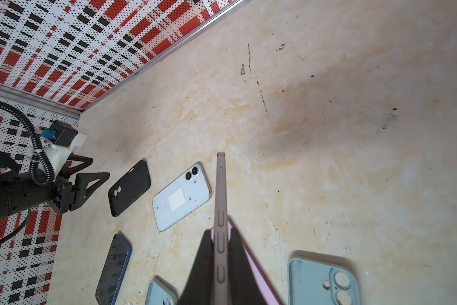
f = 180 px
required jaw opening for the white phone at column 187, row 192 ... 0.074 metres
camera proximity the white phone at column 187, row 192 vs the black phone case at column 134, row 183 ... the white phone
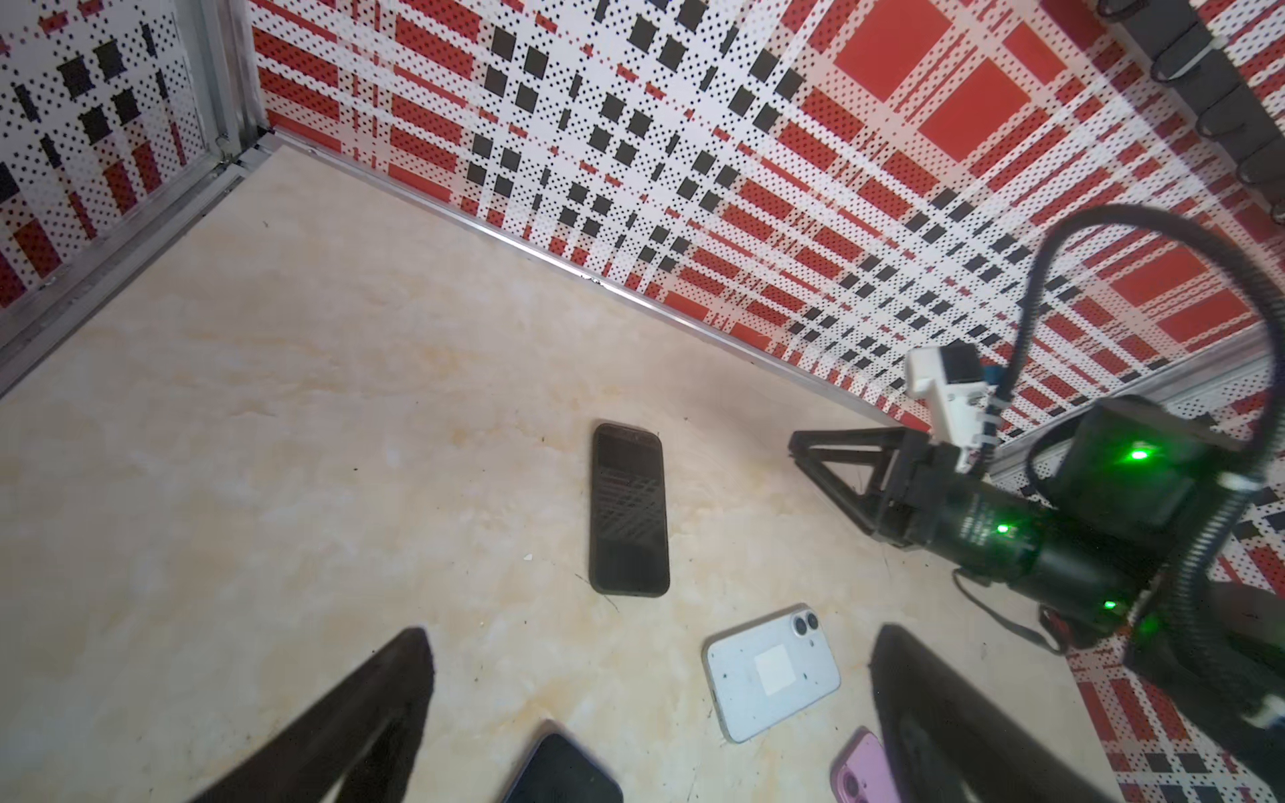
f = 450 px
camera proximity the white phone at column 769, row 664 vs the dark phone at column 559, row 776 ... the dark phone
